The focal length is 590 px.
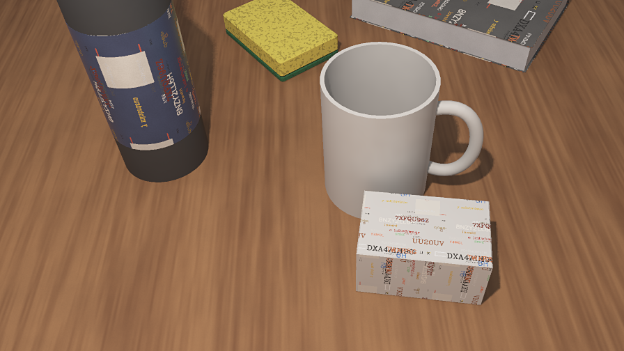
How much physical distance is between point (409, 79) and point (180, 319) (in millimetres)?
246

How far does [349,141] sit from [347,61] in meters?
0.070

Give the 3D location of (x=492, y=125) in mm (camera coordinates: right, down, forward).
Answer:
(163, -45, 536)

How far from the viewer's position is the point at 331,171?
458 millimetres

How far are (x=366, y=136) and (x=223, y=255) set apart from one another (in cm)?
14.7

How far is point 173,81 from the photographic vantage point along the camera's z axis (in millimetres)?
447

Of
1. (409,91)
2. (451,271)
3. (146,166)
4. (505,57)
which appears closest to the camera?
(451,271)

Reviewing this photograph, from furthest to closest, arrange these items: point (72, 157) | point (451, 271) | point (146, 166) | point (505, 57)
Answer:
point (505, 57) → point (72, 157) → point (146, 166) → point (451, 271)

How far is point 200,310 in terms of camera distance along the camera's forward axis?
16.75 inches

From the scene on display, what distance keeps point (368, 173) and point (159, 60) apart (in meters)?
0.172

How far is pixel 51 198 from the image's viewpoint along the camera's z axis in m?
0.503

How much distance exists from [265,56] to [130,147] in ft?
0.583

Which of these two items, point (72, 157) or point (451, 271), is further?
point (72, 157)

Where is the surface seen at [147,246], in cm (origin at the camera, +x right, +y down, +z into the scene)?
(-12.9, 5.6, 46.5)

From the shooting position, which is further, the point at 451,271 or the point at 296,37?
the point at 296,37

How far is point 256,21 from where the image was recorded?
24.35 inches

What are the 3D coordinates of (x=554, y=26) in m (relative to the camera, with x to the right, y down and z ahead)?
(0.257, -0.159, 0.630)

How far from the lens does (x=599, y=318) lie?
1.334ft

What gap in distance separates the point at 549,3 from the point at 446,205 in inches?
12.23

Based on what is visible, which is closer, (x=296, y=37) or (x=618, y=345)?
(x=618, y=345)

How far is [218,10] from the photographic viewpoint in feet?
2.238

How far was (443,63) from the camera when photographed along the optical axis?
0.599 m

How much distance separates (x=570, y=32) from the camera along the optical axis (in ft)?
2.044
